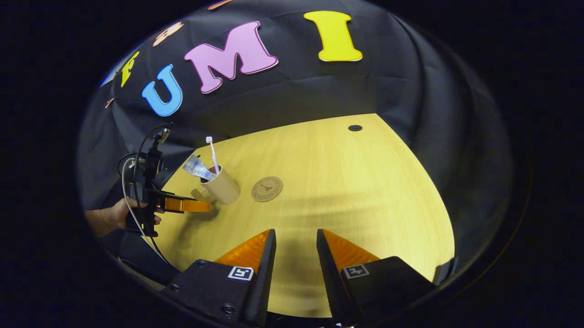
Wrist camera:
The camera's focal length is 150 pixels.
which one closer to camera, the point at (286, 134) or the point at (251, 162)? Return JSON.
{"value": "point at (251, 162)"}

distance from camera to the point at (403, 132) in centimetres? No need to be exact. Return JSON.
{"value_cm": 51}

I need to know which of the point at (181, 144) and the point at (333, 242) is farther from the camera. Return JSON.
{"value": "point at (181, 144)"}

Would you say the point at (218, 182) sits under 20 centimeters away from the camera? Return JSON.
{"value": false}

